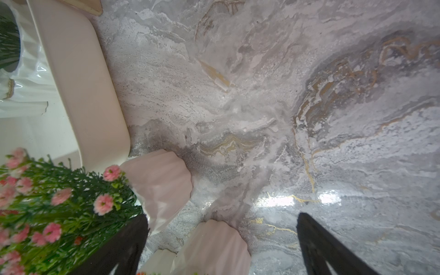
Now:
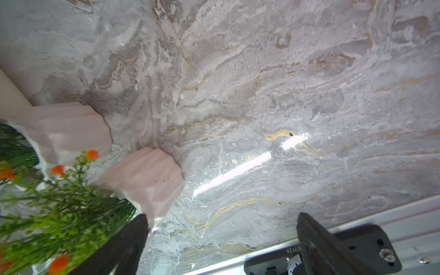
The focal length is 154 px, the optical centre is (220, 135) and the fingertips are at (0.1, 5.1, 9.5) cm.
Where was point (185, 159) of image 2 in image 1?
[259, 252]
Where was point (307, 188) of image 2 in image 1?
out of view
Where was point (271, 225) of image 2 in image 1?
out of view
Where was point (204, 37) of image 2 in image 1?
[341, 166]
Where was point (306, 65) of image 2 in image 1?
out of view
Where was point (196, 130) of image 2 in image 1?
[286, 236]
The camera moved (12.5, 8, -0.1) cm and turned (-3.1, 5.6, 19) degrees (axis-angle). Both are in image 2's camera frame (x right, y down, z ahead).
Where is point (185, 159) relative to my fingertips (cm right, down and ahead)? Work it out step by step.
Match in image 1: (259, 252)
Lens distortion: small
With the camera's turn undone = (259, 252) rotated by (3.1, -5.6, -19) degrees = (275, 221)
Shift in x = 275 - 185 = 90 px
Pixels from centre = 275 - 220 = 55 px
Depth = (focal length × move right - pixels from centre × move ahead) / shift = (154 × 12.5 - 55 × (-0.1)) / 90 = (1925 - (-5.5)) / 90 = 1930.5 / 90 = 21.4 cm
Right of the camera ≈ -4.9 cm
Down from the camera ≈ 3.1 cm
Offset = (right, down, depth) - fingertips = (-4.9, 3.1, 21.4) - (0.1, 5.1, 9.5) = (-5.0, -2.0, 11.9) cm
Between the fingers? no
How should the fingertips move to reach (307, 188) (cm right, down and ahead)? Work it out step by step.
Match in image 1: out of view, so can't triangulate
Estimated depth ≈ 19.8 cm
Right of the camera ≈ 11.2 cm
Down from the camera ≈ 6.5 cm
Offset = (right, down, depth) - fingertips = (11.2, 6.5, 19.8) - (0.1, 5.1, 9.5) = (11.1, 1.4, 10.3) cm
Between the fingers? no
